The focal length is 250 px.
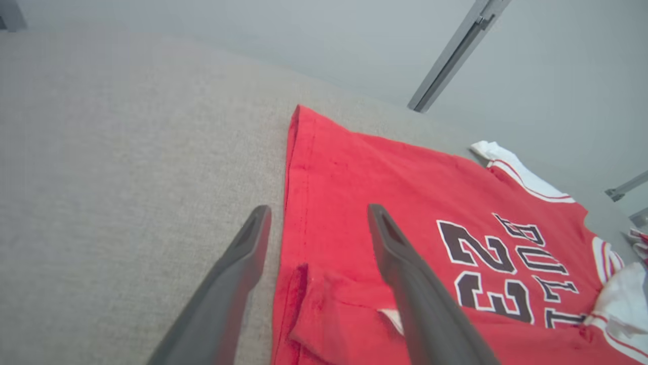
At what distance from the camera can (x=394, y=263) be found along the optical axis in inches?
3.10

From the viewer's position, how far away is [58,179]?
0.151 metres

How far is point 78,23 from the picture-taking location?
0.887 ft

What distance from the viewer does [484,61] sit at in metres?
0.607

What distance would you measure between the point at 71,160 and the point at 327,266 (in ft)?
0.622

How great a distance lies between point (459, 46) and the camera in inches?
23.19

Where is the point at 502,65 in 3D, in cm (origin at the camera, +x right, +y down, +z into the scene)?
(45.7, -32.8, 61.4)

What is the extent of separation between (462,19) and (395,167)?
0.521 metres

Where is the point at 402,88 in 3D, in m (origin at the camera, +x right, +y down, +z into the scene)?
(0.209, -0.281, 0.661)

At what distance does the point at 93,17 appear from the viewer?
19.45 inches

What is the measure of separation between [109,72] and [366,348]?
32.2cm

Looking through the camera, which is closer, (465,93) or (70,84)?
(70,84)

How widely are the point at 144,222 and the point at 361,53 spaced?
59.5 centimetres

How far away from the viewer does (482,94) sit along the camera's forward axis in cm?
67.4

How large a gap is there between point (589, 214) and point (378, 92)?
0.510m

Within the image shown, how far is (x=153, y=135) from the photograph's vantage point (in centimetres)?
19.3

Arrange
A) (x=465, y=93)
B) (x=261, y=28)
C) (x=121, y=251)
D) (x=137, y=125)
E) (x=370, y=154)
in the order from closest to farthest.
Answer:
1. (x=121, y=251)
2. (x=137, y=125)
3. (x=370, y=154)
4. (x=261, y=28)
5. (x=465, y=93)

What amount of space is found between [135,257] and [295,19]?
0.568m

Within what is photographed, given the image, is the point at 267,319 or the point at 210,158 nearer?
the point at 267,319

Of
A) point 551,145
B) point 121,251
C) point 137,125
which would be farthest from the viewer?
point 551,145

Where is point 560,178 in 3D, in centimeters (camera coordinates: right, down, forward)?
(45.1, -2.9, 45.4)

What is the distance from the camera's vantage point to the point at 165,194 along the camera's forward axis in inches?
6.60

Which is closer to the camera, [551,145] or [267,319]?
[267,319]
